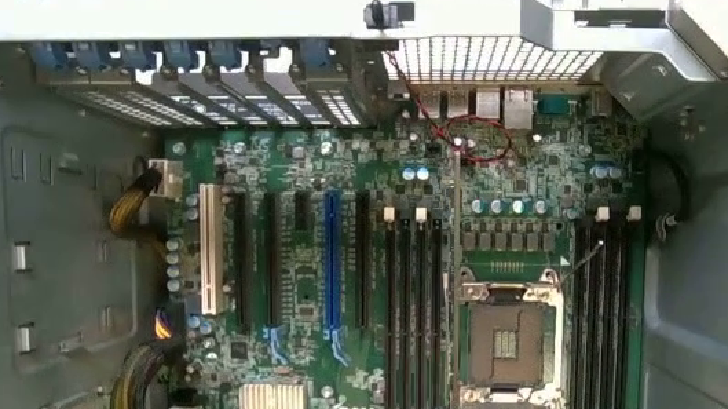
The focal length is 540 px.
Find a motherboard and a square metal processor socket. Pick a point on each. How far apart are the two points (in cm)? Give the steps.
Motherboard: pixel (372, 280), depth ≈ 36.7 cm
Square metal processor socket: pixel (507, 346), depth ≈ 36.6 cm
Offset across the image ≈ 10.1 cm
Depth offset = 36.7 - 36.6 = 0.1 cm
Straight-line distance = √(offset across the image² + depth offset²) = √(10.1² + 0.1²) = 10.1 cm
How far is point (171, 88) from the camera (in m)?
0.27
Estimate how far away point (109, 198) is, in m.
0.32
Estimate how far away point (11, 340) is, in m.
0.25
